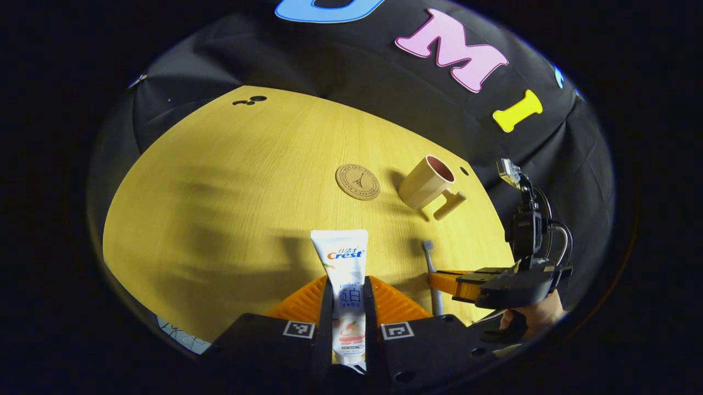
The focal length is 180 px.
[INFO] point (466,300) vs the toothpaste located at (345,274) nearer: toothpaste located at (345,274)
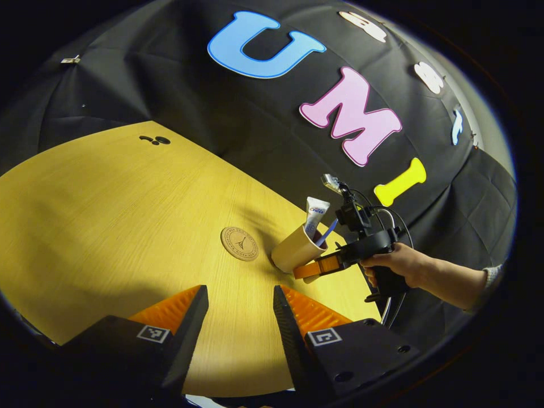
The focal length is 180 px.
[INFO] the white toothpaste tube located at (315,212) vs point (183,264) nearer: point (183,264)
